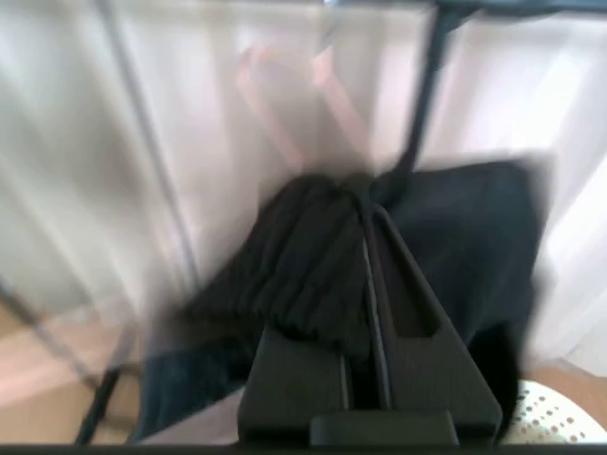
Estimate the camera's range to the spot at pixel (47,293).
roughly 1.376 metres

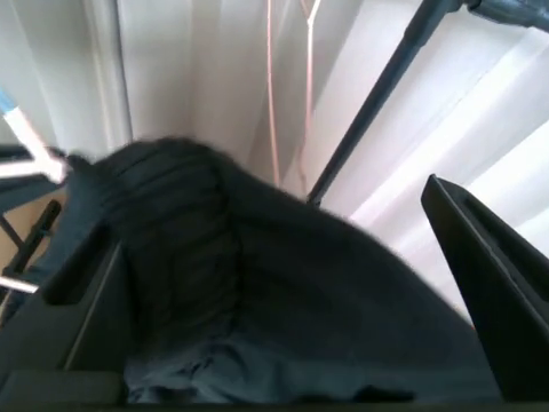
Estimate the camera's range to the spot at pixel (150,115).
roughly 0.876 metres

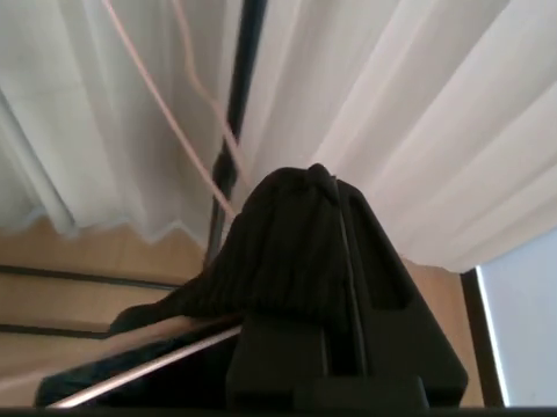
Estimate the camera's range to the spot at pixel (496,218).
roughly 1.071 metres

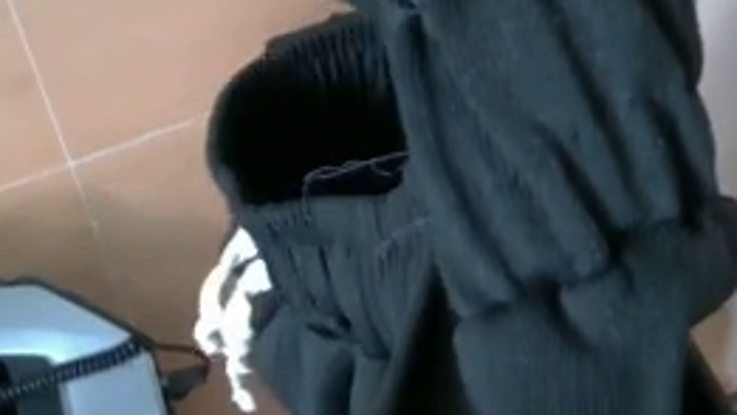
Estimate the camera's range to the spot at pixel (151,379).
roughly 1.047 metres

